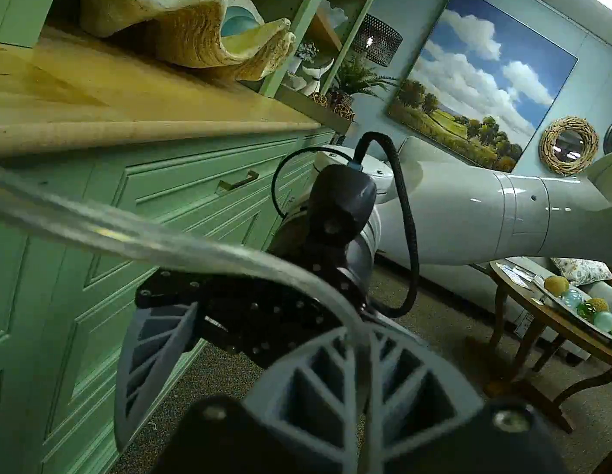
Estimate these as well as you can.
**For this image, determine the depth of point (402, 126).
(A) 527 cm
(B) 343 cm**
(B)

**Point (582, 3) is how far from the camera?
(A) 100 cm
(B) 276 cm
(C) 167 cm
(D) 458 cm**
(B)

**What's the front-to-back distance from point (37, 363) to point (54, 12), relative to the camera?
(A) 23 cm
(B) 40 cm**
(A)

